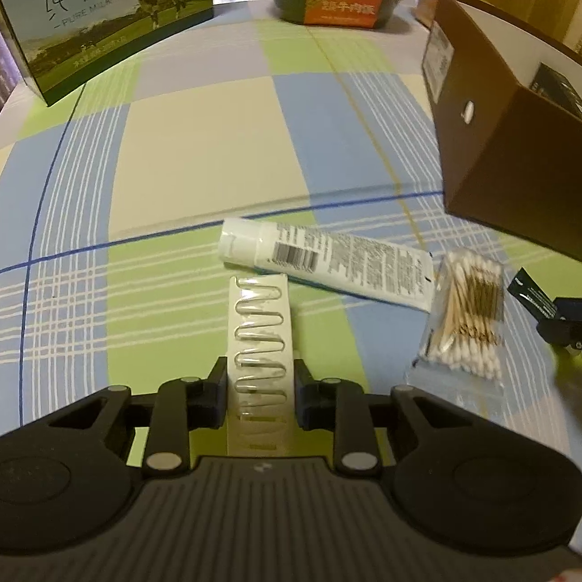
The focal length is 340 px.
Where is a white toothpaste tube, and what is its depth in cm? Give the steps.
Position in the image: (354, 265)
Opposite edges: (322, 286), (334, 232)
Apparent size = √((334 − 322)² + (286 − 232)²) = 55 px
True size ≈ 3.3 cm
Depth = focal length × true size ÷ apparent size = 340 × 3.3 ÷ 55 = 20.4 cm
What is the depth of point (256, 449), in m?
0.123
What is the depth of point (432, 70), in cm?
26.1
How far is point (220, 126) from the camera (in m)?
0.258
